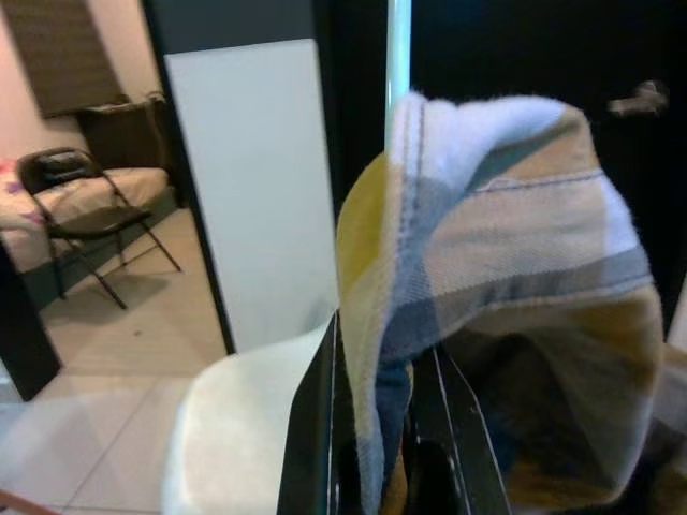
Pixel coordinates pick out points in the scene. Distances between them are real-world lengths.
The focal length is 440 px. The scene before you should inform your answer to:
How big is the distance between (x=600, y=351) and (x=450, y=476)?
0.044 m

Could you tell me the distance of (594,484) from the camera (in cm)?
9.6

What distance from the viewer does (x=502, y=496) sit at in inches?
2.46

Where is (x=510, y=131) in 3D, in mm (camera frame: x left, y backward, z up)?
(-29, -77, 22)

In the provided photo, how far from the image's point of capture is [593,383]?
0.091m

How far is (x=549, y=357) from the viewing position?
0.094 m

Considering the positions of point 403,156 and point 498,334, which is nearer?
point 403,156

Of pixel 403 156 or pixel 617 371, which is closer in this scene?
pixel 403 156

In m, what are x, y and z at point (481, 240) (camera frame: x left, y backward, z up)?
(-0.024, -0.078, 0.003)

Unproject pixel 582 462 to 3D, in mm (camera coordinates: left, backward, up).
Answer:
(-53, -97, -47)

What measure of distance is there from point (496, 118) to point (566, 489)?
85mm

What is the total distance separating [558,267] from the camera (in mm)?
80

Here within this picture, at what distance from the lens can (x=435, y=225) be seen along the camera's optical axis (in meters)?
0.070

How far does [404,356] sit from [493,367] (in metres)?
0.040

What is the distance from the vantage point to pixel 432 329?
73 mm

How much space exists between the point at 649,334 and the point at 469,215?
0.140ft

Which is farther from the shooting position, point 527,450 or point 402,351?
point 527,450

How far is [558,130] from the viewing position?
3.28 inches

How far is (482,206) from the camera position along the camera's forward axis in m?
0.080

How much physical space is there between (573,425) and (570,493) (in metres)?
0.017
